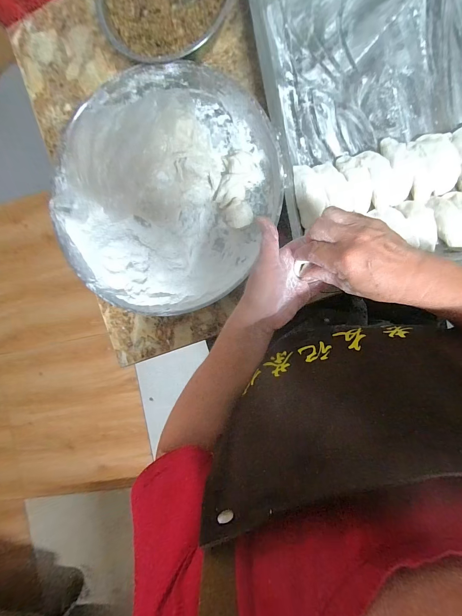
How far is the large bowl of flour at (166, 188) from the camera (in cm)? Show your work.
Endpoints: (168, 63), (168, 316)
Actual size ~ 40.7 cm
Size in pixels = 316 - 63 = 253 px
Focal length ~ 270 px
Depth = focal length * actual size / size in pixels = 270 * 40.7 / 253 = 43.4 cm
